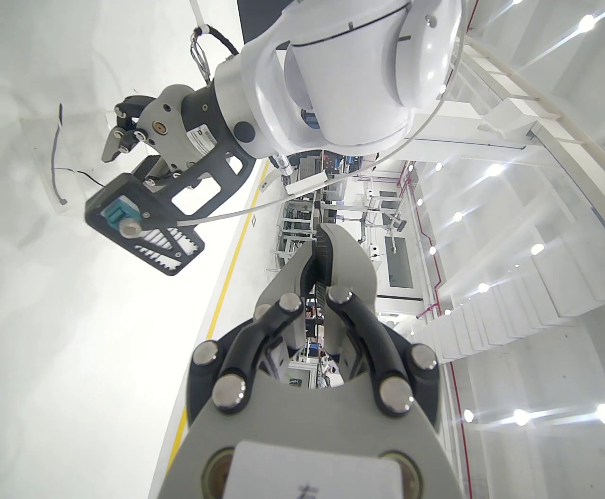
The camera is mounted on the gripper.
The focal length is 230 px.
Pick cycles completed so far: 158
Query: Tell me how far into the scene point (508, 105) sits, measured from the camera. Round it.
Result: Around 11ft.
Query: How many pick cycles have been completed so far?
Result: 158 pick cycles have been completed so far.
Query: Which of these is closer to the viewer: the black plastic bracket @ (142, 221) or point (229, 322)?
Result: The black plastic bracket @ (142, 221).
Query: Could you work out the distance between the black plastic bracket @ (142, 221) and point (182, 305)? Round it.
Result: Around 1ft.
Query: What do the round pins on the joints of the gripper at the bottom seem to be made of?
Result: Shiny metal
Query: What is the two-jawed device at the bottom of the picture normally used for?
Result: Gripping and holding objects
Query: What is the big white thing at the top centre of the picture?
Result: A robot arm
